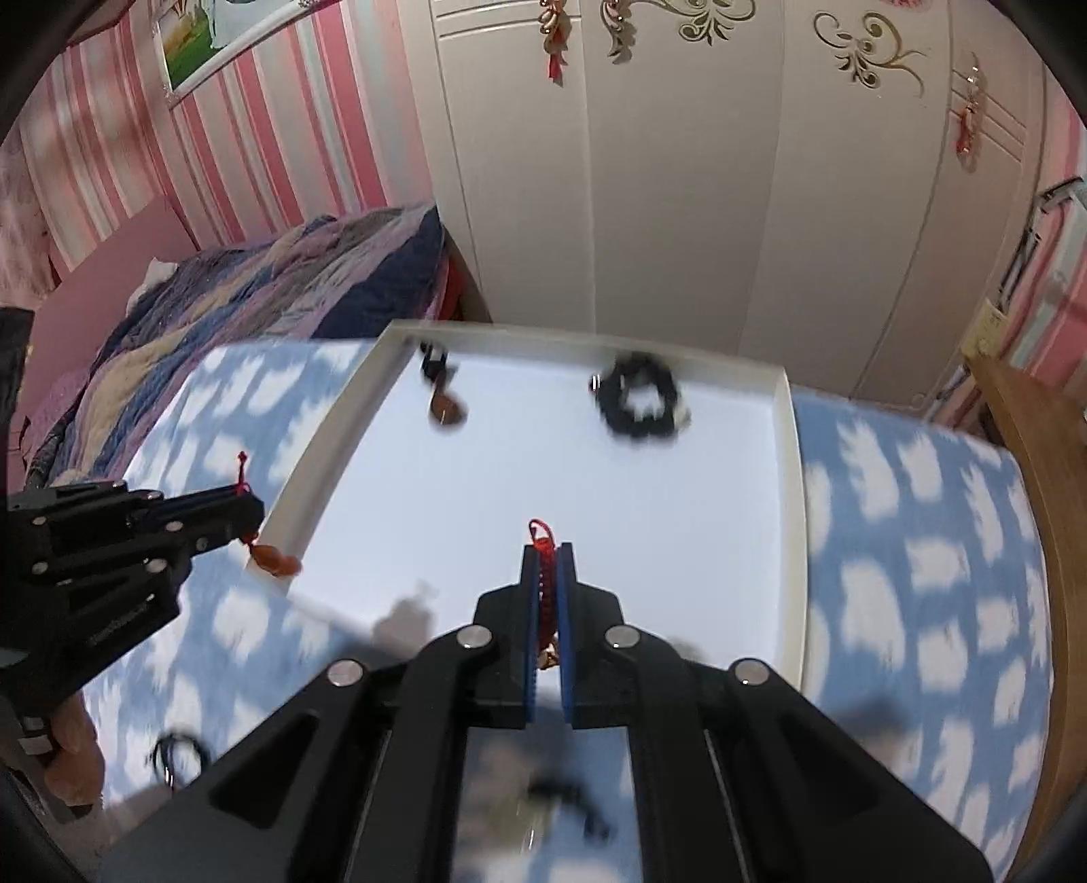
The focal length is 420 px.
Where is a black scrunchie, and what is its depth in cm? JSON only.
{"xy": [639, 369], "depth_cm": 29.9}
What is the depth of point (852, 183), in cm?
58.3
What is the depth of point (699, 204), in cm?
76.8
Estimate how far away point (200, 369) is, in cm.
41.2
